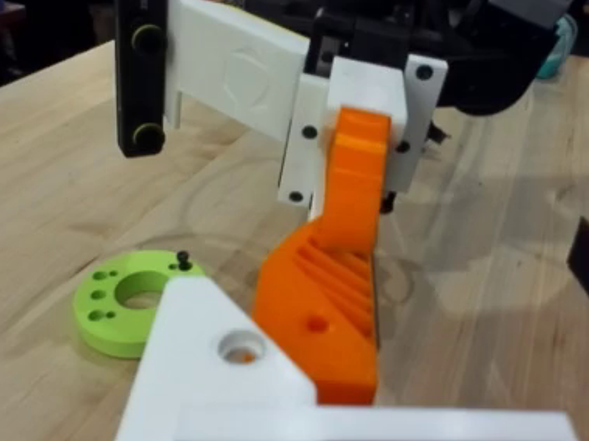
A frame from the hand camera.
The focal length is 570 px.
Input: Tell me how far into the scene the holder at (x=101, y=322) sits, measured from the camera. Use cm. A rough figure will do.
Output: Approximately 36 centimeters.
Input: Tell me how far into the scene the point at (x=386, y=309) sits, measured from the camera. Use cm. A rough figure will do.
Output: Approximately 40 centimeters.
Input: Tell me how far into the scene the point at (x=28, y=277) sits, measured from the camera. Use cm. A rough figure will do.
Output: Approximately 42 centimeters.
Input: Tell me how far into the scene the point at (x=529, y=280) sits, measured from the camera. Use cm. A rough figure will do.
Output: Approximately 43 centimeters.
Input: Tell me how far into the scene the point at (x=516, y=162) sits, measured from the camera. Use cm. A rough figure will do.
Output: Approximately 58 centimeters.
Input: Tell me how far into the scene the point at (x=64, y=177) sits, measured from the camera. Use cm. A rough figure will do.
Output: Approximately 53 centimeters.
